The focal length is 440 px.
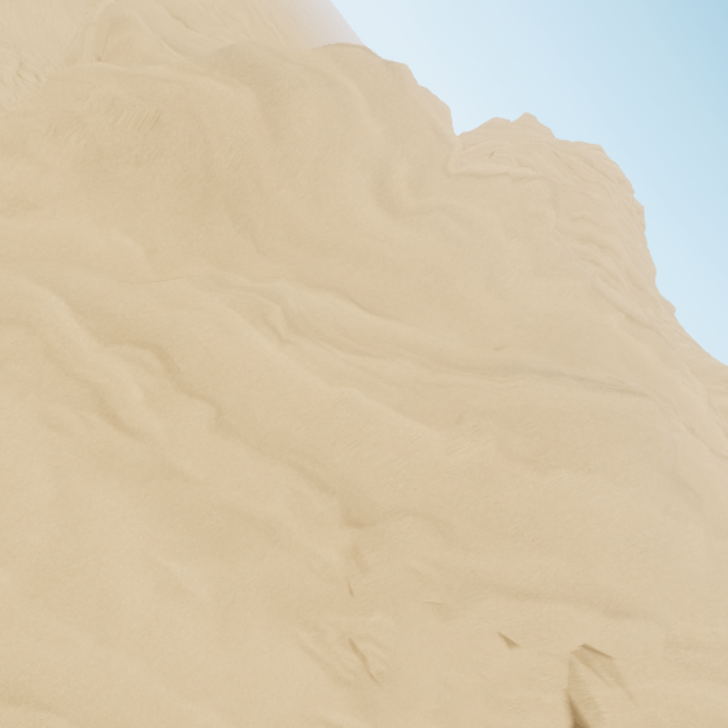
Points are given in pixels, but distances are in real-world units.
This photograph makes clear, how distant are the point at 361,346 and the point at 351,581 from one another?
396cm

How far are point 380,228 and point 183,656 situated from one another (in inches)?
301

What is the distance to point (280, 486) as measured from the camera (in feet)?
22.0

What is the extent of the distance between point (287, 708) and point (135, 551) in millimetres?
3486

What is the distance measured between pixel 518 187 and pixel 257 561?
319 inches

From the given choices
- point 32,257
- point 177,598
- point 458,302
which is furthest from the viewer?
point 458,302

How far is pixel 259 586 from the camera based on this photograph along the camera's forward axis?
6576 millimetres

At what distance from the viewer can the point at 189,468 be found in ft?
21.2

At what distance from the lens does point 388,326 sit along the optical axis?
26.6 feet

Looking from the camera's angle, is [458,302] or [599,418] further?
[458,302]

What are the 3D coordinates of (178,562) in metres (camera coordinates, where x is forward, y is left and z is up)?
(6.08, 2.59, -2.78)

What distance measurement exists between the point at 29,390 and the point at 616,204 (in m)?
20.3

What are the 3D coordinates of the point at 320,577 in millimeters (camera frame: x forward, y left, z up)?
(7040, 711, -3442)

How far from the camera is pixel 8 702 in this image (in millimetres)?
5054

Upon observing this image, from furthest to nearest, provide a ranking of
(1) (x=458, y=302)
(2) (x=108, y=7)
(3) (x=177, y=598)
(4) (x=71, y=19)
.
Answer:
(4) (x=71, y=19), (2) (x=108, y=7), (1) (x=458, y=302), (3) (x=177, y=598)

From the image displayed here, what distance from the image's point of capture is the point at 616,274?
44.6 feet

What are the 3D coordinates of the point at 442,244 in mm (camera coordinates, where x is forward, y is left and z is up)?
(8491, -1499, 2301)

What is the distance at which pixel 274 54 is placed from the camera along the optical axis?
24.3 ft

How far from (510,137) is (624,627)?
18367mm

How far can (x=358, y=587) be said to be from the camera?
7.14m

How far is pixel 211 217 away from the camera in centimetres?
760

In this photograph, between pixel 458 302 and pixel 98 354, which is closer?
pixel 98 354

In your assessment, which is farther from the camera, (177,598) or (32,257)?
(32,257)
